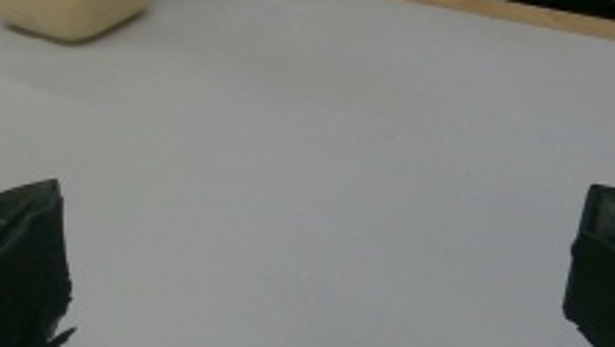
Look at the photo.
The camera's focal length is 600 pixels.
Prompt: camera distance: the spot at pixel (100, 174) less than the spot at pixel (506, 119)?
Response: yes

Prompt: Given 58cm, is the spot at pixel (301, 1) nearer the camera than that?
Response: yes

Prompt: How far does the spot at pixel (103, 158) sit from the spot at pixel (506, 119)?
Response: approx. 19.9cm

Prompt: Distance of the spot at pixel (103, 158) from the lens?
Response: approx. 26.4cm

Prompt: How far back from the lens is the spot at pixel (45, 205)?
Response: approx. 8.1cm

